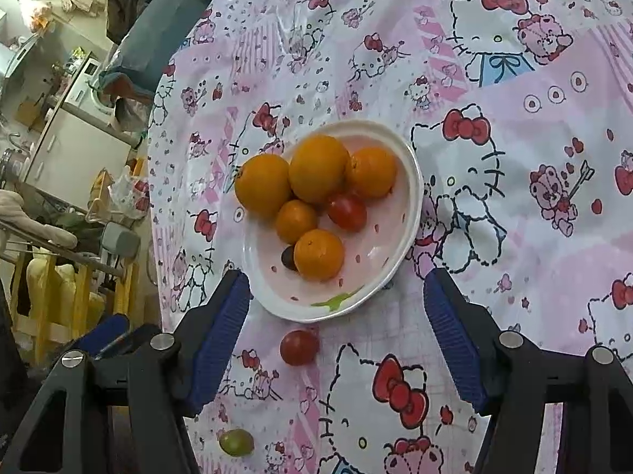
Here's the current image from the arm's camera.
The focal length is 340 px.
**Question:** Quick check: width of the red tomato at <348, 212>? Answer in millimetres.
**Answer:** Around 34 millimetres, I'd say.

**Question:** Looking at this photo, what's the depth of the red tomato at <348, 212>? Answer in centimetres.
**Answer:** Roughly 28.4 centimetres.

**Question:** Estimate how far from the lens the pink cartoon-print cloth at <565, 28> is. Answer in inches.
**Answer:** 8.3 inches, roughly.

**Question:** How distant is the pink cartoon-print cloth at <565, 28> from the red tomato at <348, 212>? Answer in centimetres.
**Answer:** I get 25.3 centimetres.

